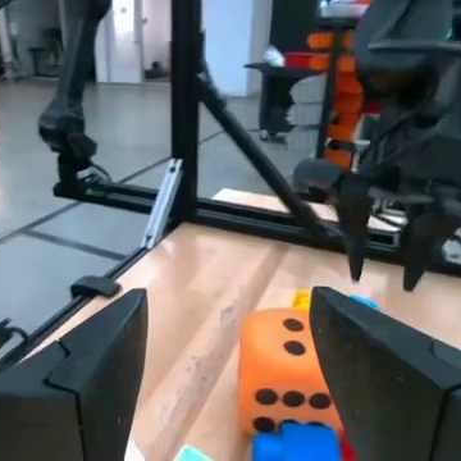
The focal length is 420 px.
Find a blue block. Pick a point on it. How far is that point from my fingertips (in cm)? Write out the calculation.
Where the fingertips would meet: pixel (227, 302), depth ≈ 10.9 cm
Blue block: pixel (304, 442), depth ≈ 29.2 cm
Forward = object depth − fingertip depth = 29.2 − 10.9 = 18.3 cm
Right of the fingertips ≈ 7.2 cm
Down from the fingertips ≈ 13.1 cm
Straight-line distance = √(forward² + right² + down²) = √(18.3² + 7.2² + 13.1²) = 23.6 cm
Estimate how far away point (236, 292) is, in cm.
51.8
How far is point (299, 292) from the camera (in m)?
0.478
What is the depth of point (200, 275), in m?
0.555
